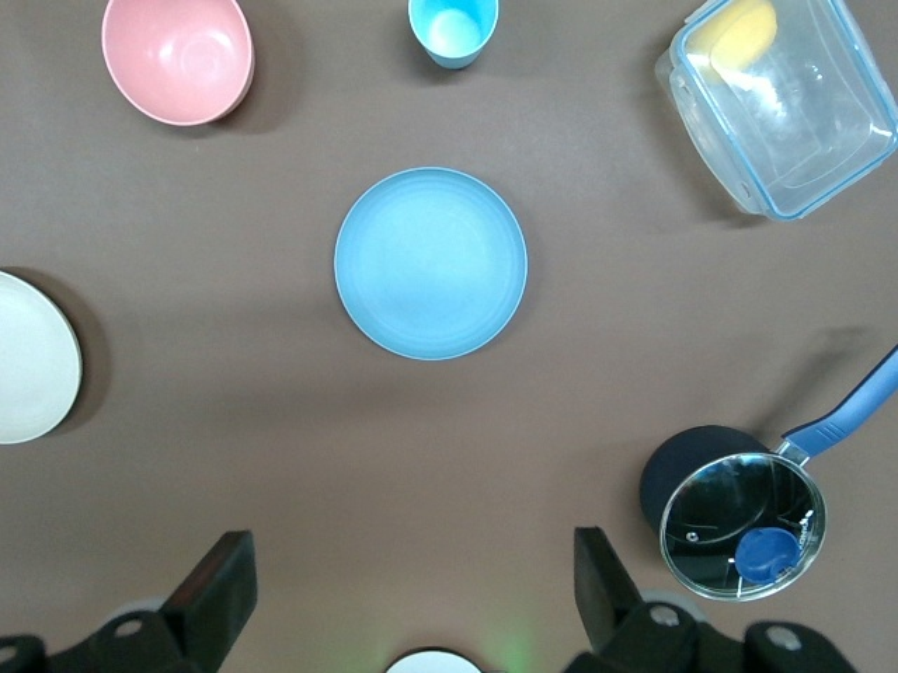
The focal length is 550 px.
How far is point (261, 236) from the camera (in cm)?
58.0
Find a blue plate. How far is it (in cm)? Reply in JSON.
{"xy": [431, 251], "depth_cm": 58.1}
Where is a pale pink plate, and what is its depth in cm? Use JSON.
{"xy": [178, 55], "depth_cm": 53.3}
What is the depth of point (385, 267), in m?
0.584
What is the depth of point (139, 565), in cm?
66.8
